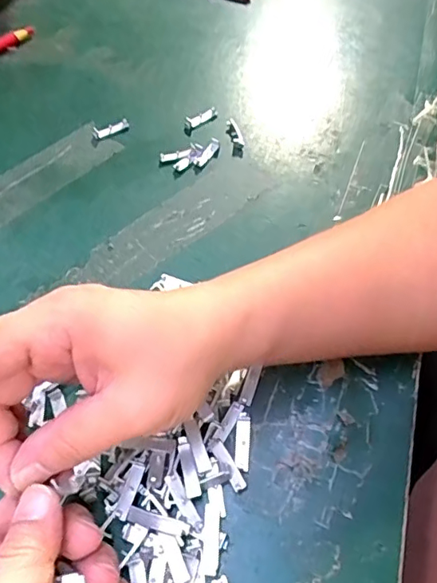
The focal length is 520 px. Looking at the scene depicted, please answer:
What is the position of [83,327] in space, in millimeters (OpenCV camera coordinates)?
(-50, 13, 196)

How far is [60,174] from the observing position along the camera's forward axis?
0.390 m

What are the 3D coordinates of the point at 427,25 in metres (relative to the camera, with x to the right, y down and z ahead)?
(0.203, -0.258, 0.491)

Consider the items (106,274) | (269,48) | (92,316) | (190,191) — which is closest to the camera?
(92,316)

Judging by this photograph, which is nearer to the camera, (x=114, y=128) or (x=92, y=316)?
(x=92, y=316)

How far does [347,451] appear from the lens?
0.877ft

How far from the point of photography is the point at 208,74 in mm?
452

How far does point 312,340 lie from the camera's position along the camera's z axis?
250mm

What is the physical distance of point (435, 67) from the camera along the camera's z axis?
0.452 m

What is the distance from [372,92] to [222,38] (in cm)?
15.1

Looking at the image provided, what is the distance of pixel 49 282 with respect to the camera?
34.0 centimetres

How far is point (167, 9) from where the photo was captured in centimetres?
50.8

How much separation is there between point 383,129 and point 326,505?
0.292 meters

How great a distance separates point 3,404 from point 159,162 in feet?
0.770

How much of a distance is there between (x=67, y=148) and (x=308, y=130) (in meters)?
0.189

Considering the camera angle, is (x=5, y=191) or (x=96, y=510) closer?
(x=96, y=510)

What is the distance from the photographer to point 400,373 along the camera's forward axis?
11.45 inches

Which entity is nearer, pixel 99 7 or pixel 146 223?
pixel 146 223

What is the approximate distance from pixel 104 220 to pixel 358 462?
22.7 cm

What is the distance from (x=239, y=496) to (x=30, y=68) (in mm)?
400

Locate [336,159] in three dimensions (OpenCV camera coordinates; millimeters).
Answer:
(90, -100, 386)

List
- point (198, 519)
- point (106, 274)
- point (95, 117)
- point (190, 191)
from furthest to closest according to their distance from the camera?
1. point (95, 117)
2. point (190, 191)
3. point (106, 274)
4. point (198, 519)

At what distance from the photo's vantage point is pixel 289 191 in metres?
0.373
